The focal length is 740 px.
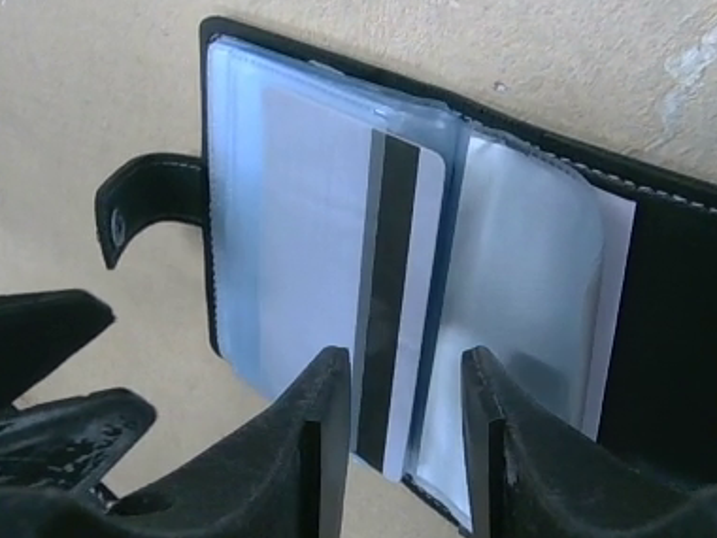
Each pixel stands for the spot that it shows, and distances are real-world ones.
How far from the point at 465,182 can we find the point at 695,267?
45 mm

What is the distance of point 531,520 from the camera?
68 millimetres

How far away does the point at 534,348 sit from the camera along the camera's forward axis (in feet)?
0.467

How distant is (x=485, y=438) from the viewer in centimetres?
9.9

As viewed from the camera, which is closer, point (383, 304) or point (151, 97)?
point (383, 304)

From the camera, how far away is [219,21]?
190 mm

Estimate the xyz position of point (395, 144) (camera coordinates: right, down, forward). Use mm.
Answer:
(7, -24, 146)

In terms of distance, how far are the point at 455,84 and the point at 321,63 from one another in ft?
0.113

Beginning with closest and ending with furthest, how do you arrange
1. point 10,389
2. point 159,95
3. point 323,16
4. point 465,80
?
point 465,80, point 323,16, point 10,389, point 159,95

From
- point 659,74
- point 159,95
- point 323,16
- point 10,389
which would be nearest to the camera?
point 659,74

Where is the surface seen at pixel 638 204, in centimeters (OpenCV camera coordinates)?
(4.8, -1.1, 12.3)

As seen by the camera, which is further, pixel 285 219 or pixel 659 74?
pixel 285 219

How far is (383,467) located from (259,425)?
8.8cm

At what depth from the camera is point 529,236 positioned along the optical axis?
0.135m

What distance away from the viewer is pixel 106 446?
0.165 metres

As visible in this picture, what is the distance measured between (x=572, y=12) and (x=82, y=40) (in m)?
0.170

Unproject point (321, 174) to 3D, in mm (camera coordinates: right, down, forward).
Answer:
(-8, -21, 165)

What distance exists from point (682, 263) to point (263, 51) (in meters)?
0.104

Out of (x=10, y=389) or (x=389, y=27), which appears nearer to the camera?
(x=389, y=27)

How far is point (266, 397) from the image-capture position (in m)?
0.215

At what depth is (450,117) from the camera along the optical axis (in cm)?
14.3

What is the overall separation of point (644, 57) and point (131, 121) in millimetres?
164

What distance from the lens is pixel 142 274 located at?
26.2 centimetres
